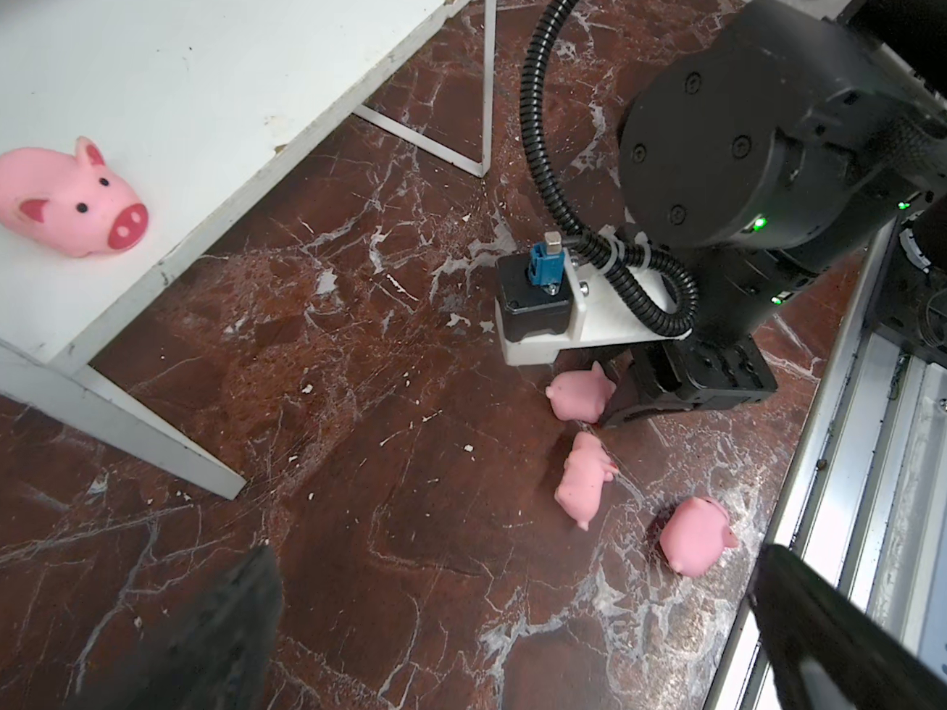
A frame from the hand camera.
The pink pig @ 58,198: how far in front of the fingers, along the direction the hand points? Roughly 0.096m.
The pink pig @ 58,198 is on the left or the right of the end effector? Left.
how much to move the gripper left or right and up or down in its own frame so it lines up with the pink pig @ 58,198 Left 0.148m; up 0.042m.
